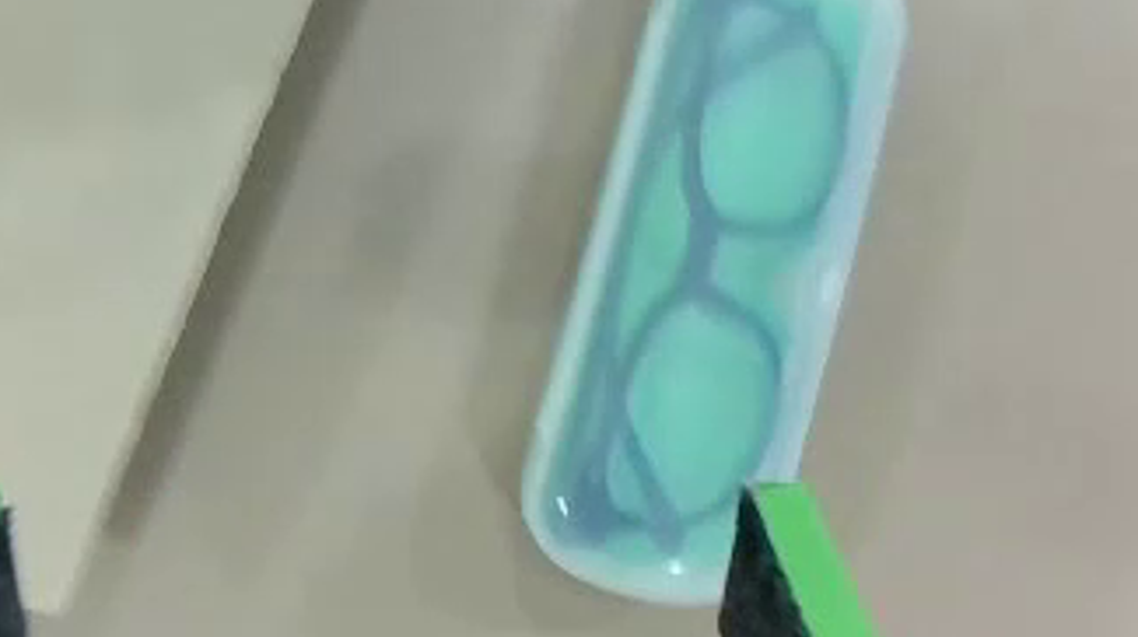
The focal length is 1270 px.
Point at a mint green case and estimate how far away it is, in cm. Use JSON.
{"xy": [681, 397], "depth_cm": 28.7}
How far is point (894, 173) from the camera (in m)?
0.309
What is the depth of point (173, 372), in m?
0.283
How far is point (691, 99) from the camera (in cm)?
28.7
